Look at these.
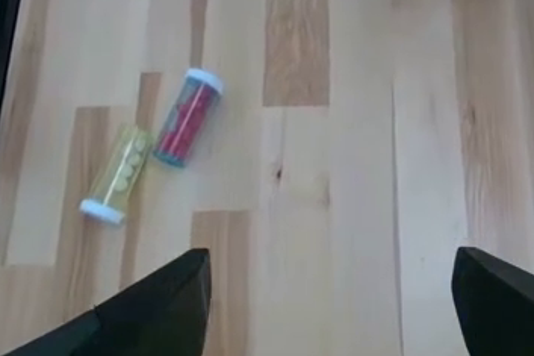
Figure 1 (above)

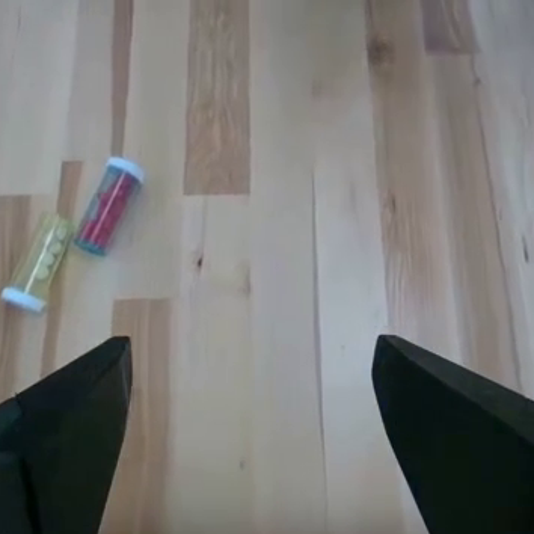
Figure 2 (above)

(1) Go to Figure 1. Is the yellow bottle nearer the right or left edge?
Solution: left
